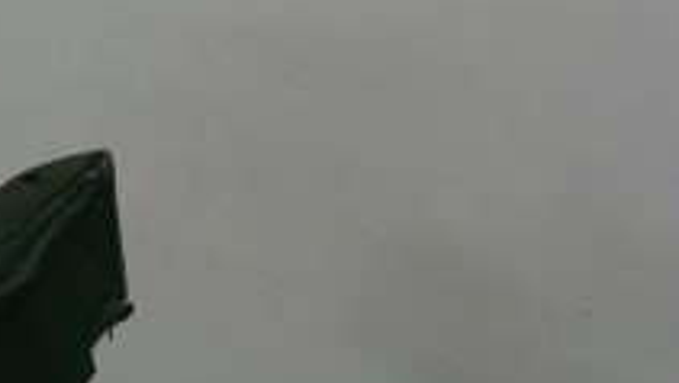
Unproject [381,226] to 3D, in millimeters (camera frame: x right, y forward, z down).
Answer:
(10, 162, 8)

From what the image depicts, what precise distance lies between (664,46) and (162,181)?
13.9cm

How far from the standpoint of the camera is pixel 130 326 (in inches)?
5.99

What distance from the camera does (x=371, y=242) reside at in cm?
16.0

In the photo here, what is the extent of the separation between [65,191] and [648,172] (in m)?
0.137

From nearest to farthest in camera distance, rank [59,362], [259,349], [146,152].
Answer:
[59,362] → [259,349] → [146,152]

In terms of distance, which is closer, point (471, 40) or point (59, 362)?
point (59, 362)

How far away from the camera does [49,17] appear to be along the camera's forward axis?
0.199 meters

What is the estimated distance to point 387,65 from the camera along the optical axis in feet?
0.610

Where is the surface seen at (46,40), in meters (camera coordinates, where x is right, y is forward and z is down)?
(-0.081, 0.195, -0.042)

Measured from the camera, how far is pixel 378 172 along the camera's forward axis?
0.169m

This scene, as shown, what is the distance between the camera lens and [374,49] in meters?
0.189

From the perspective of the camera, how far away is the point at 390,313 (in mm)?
151

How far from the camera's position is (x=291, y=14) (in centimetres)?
19.7

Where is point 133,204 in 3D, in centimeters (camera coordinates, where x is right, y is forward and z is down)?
(-4.8, 16.7, 0.3)

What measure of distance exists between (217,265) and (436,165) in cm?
5.6

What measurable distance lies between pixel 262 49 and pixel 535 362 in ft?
0.348

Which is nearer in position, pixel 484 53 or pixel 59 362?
pixel 59 362

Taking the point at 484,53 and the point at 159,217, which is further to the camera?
the point at 484,53

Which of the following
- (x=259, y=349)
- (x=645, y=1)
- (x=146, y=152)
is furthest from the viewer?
(x=645, y=1)

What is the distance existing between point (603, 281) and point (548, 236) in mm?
15

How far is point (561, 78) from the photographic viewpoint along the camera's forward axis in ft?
0.598

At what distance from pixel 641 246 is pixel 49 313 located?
129 millimetres
